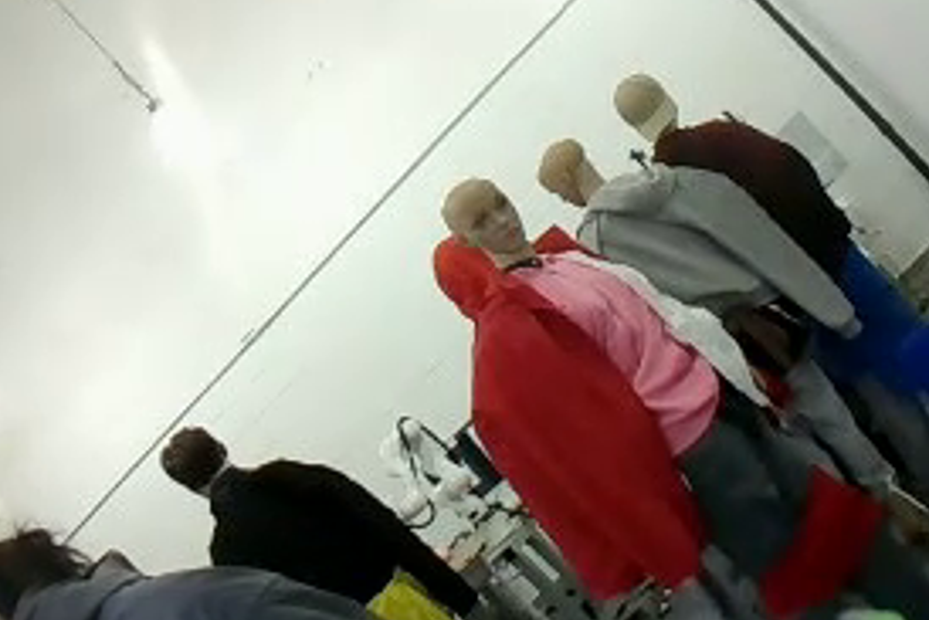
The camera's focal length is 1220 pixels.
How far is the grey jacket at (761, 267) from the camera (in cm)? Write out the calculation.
True size: about 77.1 cm
Opposite edges: (600, 187), (852, 313)
Apparent size = sqrt((852 - 600)^2 + (313 - 187)^2) = 282 px
Depth = focal length * true size / apparent size = 1220 * 77.1 / 282 = 333.6 cm
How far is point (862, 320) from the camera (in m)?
3.223
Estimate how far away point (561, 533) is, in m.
2.436
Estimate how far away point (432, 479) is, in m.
5.295
